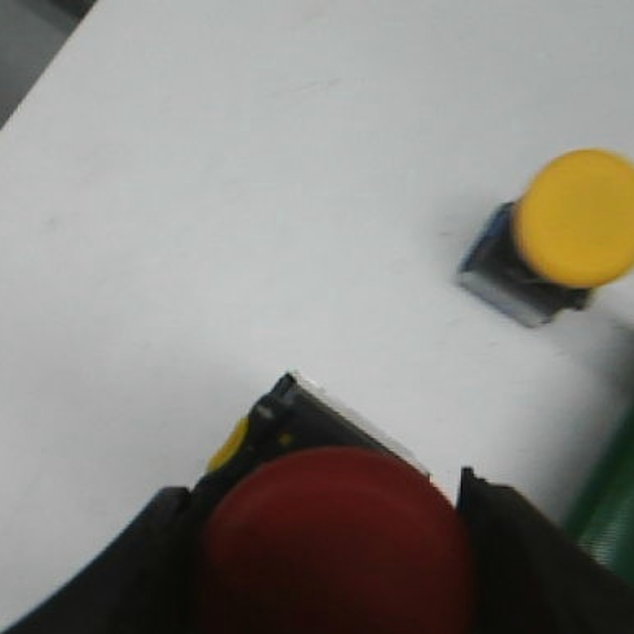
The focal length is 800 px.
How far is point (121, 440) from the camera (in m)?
0.284
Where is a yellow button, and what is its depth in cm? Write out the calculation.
Location: (584, 216)
Endpoints: (539, 172), (633, 266)
Size in pixels = √((633 − 539)² + (266 − 172)²) = 133 px
Actual size ≈ 3.6 cm
Depth = focal length × actual size ÷ size in pixels = 800 × 3.6 ÷ 133 = 21.7 cm
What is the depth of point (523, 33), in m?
0.307
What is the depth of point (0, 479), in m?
0.280
